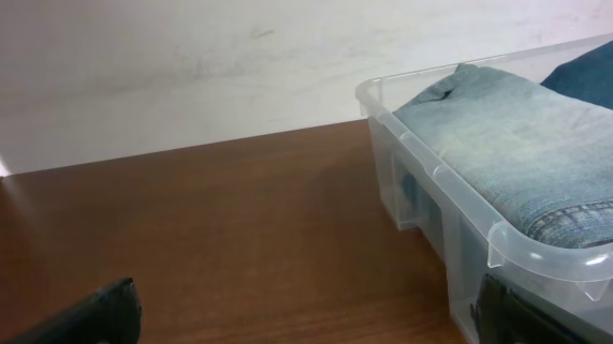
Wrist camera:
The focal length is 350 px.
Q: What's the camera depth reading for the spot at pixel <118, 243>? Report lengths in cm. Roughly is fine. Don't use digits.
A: forty-two centimetres
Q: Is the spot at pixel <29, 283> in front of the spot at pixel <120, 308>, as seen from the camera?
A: no
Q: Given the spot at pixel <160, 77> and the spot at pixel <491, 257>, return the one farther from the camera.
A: the spot at pixel <160, 77>
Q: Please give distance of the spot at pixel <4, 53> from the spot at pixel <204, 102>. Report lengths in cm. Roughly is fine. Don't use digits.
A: thirty-one centimetres
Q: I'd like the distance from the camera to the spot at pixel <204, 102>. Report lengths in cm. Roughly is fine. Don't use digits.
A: sixty centimetres
